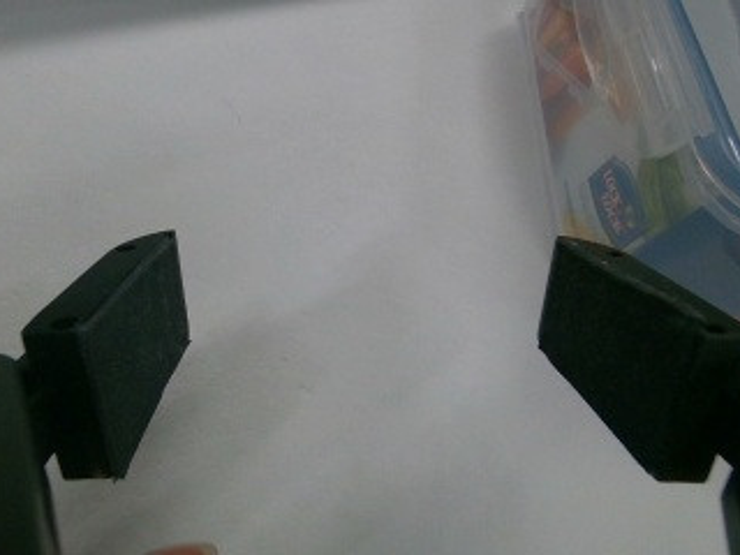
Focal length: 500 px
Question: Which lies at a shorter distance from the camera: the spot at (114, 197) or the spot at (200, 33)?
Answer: The spot at (114, 197).

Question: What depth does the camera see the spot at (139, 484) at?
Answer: Approx. 10.7 centimetres.

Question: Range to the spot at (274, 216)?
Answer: Approx. 15.6 centimetres.

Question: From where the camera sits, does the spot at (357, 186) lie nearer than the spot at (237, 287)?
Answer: No.

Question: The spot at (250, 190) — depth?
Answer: Approx. 15.7 centimetres.

